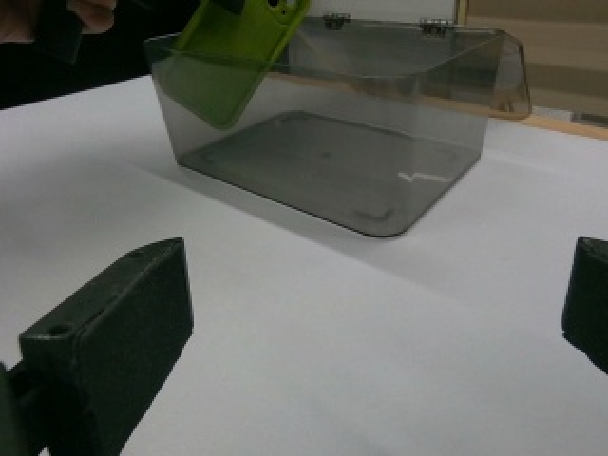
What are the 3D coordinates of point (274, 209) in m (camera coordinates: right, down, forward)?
(-0.020, -0.013, 0.293)

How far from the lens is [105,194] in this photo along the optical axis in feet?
1.085

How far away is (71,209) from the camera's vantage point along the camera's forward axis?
31.6 cm

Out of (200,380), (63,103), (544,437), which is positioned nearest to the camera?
(544,437)

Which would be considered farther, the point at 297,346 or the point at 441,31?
the point at 441,31

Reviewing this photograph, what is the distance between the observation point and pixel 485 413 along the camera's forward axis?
15.3cm

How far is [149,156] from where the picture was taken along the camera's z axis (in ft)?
1.275

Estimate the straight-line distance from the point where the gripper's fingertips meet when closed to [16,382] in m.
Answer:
0.079

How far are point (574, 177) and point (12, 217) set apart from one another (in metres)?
0.415

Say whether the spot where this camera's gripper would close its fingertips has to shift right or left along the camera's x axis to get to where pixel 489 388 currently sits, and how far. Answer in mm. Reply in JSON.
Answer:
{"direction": "right", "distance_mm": 56}

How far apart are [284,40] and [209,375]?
29.9 centimetres

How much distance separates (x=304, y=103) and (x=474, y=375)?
0.545 ft

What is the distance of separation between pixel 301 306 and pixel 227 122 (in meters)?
0.149

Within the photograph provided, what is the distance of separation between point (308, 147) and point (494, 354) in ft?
0.502

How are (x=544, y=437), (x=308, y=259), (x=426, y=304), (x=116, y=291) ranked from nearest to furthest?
(x=116, y=291) < (x=544, y=437) < (x=426, y=304) < (x=308, y=259)

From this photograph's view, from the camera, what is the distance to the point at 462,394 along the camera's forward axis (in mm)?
161

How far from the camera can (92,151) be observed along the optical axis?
0.410 meters

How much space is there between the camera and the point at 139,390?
7.1 cm

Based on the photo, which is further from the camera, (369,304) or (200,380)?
(369,304)

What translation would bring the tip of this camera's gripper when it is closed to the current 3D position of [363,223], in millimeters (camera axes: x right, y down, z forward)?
(18, -9, 141)

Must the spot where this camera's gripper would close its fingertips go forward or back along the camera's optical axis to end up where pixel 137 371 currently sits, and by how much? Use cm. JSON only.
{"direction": "back", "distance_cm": 4.0}

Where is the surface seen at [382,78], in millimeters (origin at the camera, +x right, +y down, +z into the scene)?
(39, -74, 202)

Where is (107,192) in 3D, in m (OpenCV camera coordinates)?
(-0.152, -0.027, 0.335)

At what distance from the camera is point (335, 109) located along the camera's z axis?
225 mm

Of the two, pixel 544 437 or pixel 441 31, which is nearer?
pixel 544 437

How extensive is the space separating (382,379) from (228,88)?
7.96 inches

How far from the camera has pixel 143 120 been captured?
475 mm
